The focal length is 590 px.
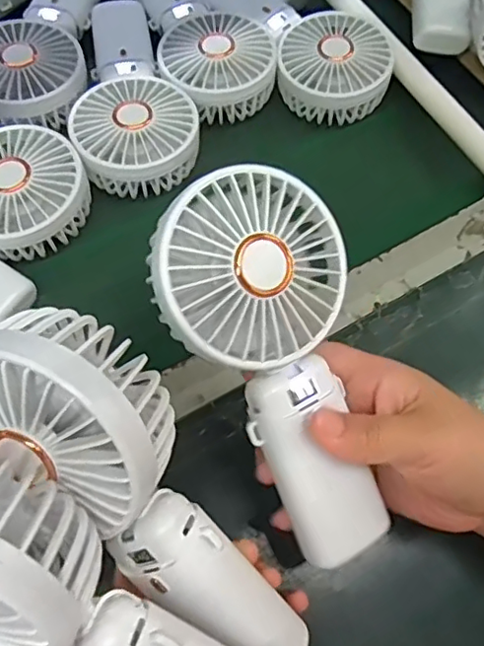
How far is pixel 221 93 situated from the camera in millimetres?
410

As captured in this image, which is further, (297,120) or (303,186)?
(297,120)

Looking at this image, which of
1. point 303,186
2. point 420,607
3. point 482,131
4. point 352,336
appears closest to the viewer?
point 303,186

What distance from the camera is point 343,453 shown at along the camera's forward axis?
10.14 inches

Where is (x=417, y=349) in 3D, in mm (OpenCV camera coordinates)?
(113, 17, 379)

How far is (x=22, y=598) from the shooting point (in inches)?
6.94

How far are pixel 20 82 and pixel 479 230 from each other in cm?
34.2

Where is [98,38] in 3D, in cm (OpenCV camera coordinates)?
(-11.3, -22.3, 45.2)

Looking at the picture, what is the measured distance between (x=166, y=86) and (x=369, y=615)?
0.361 meters

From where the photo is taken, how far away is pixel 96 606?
221mm

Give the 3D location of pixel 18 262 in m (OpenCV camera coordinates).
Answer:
(-0.145, -0.039, 0.381)

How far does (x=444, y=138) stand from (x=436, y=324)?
15.6 centimetres

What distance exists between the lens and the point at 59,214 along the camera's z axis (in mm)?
364

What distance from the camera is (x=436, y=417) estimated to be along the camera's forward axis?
0.854 feet

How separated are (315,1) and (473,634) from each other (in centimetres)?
49.3

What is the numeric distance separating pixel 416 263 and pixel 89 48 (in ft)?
0.977

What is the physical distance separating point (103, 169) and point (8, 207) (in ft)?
0.212

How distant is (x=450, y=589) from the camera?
328 mm

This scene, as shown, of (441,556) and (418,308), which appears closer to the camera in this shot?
(441,556)

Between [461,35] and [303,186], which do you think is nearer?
[303,186]

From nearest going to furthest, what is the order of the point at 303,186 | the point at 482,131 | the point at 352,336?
the point at 303,186, the point at 352,336, the point at 482,131

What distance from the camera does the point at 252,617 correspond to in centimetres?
24.3

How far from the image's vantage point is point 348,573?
32.8 cm
